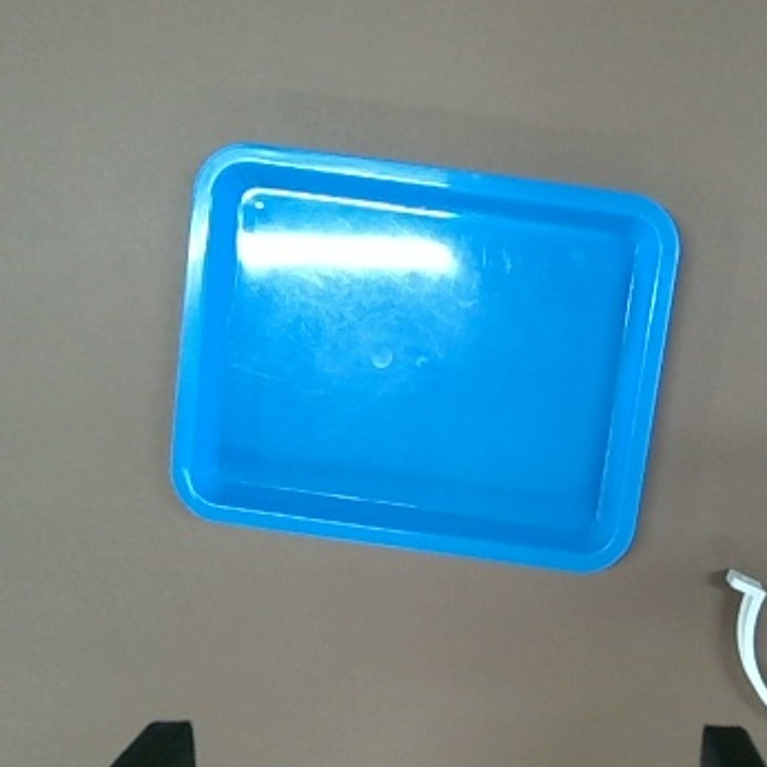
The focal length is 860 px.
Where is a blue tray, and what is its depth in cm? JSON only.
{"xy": [422, 346], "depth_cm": 61.9}
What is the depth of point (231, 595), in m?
0.648
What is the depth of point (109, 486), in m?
0.638
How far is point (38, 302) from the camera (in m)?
0.621
